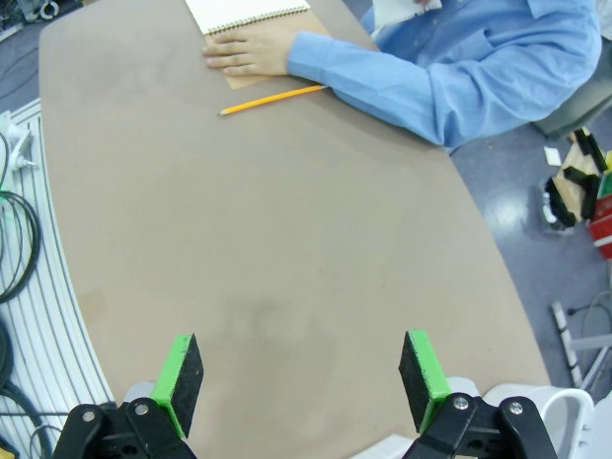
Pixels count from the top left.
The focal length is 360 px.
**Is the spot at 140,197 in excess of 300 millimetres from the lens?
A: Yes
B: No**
A

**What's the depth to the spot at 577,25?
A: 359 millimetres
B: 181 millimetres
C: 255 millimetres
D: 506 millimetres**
A

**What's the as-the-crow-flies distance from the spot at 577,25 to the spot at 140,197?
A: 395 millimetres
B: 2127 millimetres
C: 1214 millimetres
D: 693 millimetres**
D

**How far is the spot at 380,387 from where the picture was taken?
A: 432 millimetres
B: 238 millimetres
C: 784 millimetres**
A

